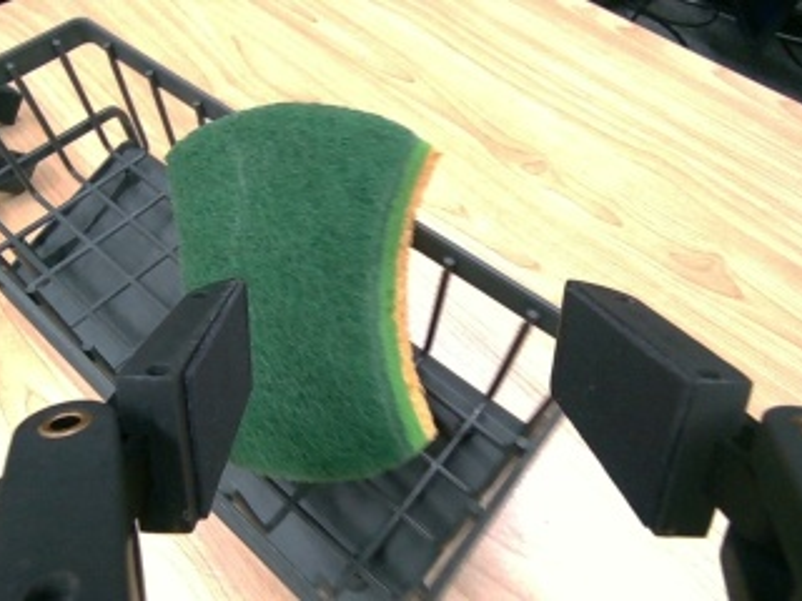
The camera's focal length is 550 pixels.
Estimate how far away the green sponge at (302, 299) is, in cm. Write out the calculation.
Real size ≈ 9.9 cm
Endpoints: (302, 103), (302, 479)
Size in pixels = 479 − 103 = 376 px
Distance from the camera = focal length × real size ÷ size in pixels = 550 × 9.9 ÷ 376 = 14.5 cm
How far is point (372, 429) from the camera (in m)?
0.14
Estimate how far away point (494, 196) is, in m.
0.30
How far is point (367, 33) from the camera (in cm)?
38.8
